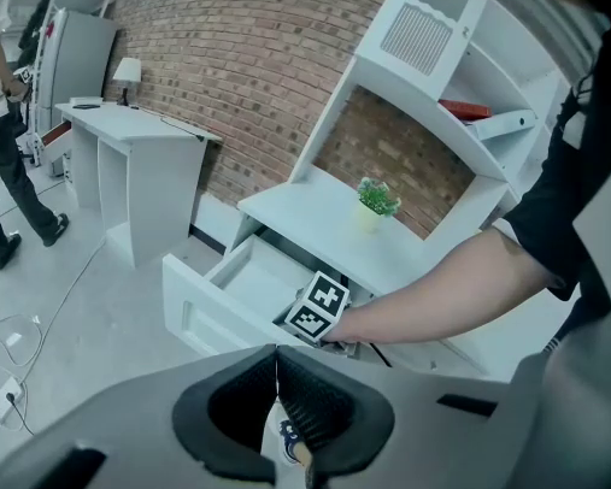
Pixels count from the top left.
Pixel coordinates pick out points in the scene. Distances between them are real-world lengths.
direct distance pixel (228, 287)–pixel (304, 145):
804 millimetres.
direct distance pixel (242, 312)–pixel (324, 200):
613 millimetres.
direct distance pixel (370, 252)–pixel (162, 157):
904 millimetres.
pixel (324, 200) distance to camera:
737 millimetres.
